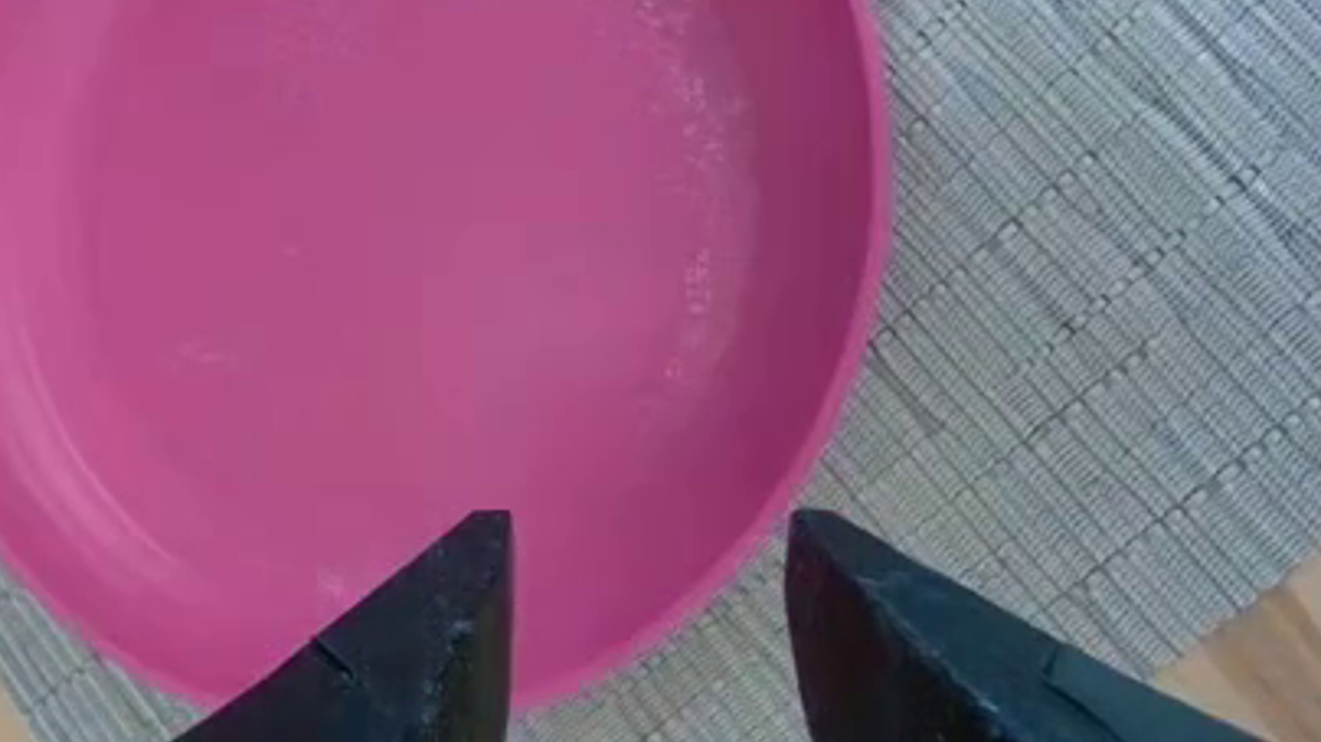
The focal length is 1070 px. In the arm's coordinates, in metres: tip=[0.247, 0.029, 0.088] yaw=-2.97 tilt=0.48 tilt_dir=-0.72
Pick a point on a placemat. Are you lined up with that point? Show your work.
Placemat: pixel (1257, 44)
Going straight down, the gripper lands at: (773, 502)
Gap right in the image ≈ 0.077 m
Gap up in the image ≈ 0.076 m
Image right, in the arm's axes = (cos(yaw), sin(yaw)) = (cos(-2.97), sin(-2.97)) = (-0.985, -0.171)
Image up, in the arm's axes = (-sin(yaw), cos(yaw)) = (0.171, -0.985)
Move = gap right × image right + gap up × image up = 0.077 × (-0.985, -0.171) + 0.076 × (0.171, -0.985) = (-0.063, -0.088) m
Goal = tip + move = (0.247, 0.029) + (-0.063, -0.088) = (0.184, -0.059) m
Length of the move = √((-0.063)² + (-0.088)²) = 0.108 m
Lined up (within 0.02 m)? 0.108 ≥ 0.02, so no
